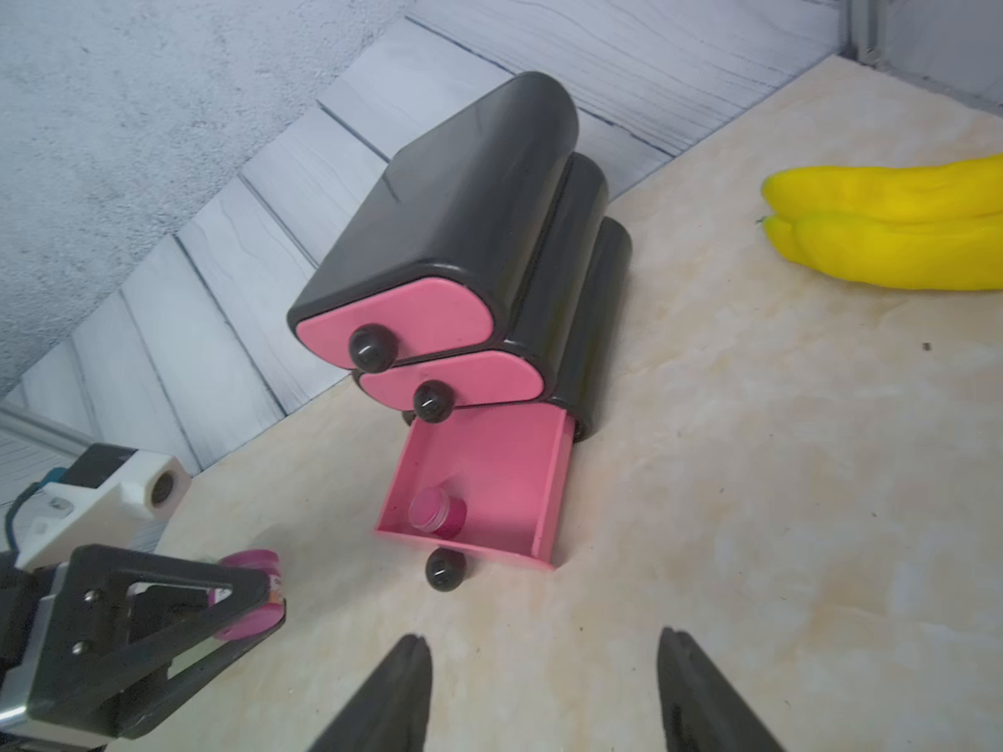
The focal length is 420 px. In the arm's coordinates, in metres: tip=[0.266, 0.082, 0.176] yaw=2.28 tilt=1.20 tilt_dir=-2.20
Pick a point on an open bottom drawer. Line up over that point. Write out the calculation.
Open bottom drawer: pixel (504, 455)
Where the gripper would land: (719, 704)
Offset right in the image ≈ -0.130 m
Offset up in the image ≈ 0.160 m
Image right, in the arm's axes = (cos(yaw), sin(yaw)) = (cos(2.28), sin(2.28)) = (-0.651, 0.759)
Image up, in the arm's axes = (-sin(yaw), cos(yaw)) = (-0.759, -0.651)
Move = offset right * image right + offset up * image up = -0.130 * (-0.651, 0.759) + 0.160 * (-0.759, -0.651) = (-0.037, -0.203) m
New position = tip + move = (0.266, 0.082) + (-0.037, -0.203) = (0.229, -0.121) m
Distance to move = sqrt((-0.037)^2 + (-0.203)^2) = 0.206 m
Lined up before the move (within 0.02 m)? 0.206 >= 0.02, so no
